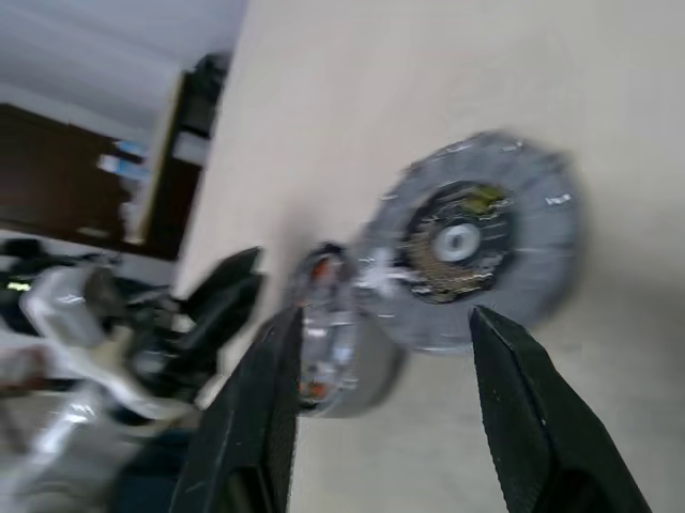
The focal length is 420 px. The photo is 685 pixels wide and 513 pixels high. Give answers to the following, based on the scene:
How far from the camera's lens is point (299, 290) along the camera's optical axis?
0.23m

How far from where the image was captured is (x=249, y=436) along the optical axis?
0.06 metres

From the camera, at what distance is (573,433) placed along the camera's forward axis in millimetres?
64

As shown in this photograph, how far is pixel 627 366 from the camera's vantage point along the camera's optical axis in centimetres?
11.0

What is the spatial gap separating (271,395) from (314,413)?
0.400 feet

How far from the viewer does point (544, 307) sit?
0.13m

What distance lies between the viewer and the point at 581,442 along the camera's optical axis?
2.47 inches

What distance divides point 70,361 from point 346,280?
163mm

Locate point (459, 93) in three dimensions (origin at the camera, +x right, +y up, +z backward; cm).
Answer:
(5.7, 7.6, -19.7)

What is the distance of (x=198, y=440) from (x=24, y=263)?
246mm

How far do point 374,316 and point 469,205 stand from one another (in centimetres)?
5.8

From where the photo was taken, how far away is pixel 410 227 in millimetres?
172

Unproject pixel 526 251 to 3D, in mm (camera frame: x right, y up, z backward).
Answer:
(59, 1, -133)

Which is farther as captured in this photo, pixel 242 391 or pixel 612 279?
pixel 612 279

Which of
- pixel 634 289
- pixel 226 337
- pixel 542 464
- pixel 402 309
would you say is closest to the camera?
pixel 542 464

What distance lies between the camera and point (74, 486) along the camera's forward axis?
275 millimetres

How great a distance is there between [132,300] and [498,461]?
24.8 centimetres

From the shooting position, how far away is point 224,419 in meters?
0.07

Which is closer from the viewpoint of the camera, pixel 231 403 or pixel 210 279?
pixel 231 403

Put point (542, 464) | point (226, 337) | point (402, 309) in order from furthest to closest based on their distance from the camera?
point (226, 337)
point (402, 309)
point (542, 464)

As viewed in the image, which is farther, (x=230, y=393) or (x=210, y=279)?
(x=210, y=279)

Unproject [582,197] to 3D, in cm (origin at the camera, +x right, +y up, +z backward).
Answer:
(7.7, 1.9, -13.2)
